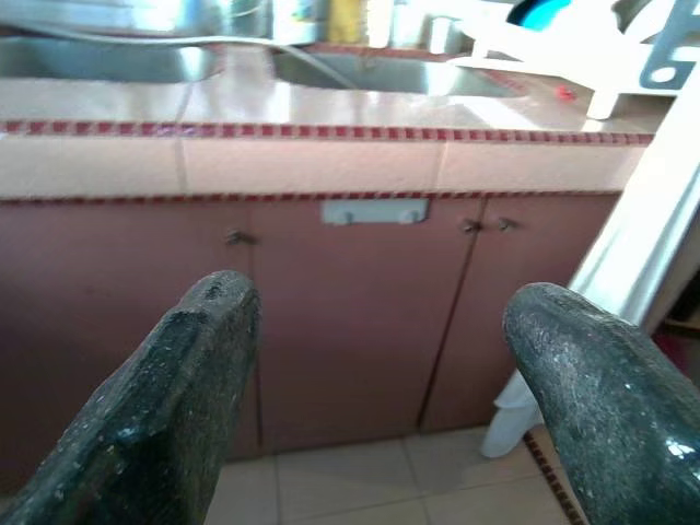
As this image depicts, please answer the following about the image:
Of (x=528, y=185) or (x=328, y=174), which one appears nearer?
(x=328, y=174)

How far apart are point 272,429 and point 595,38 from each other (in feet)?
2.85

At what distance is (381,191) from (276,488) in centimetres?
69.4

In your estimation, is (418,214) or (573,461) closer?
(573,461)

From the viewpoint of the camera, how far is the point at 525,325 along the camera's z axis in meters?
0.09

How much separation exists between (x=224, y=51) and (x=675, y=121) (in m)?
0.68

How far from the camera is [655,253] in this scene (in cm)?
59.4

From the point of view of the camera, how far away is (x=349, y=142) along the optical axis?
471mm

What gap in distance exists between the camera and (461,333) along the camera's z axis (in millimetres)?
807

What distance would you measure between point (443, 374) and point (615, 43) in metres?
0.62

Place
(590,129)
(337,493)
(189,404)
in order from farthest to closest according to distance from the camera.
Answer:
(337,493) > (590,129) > (189,404)

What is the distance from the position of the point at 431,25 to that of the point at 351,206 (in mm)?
569

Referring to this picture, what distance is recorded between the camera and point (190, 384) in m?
0.06

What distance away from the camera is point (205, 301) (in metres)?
0.08

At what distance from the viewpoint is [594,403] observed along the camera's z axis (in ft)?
0.23

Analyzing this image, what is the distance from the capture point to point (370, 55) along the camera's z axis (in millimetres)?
897

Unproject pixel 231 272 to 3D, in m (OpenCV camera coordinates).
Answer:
(-0.027, 0.003, 0.100)

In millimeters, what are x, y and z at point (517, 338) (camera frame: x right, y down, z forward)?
(37, 17, 97)

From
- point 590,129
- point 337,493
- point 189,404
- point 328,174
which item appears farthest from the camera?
point 337,493

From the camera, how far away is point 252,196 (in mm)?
488

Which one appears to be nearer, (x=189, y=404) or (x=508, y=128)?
(x=189, y=404)

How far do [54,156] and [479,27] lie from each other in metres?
0.79

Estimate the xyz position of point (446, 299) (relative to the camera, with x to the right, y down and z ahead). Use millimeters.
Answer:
(157, 65, 736)
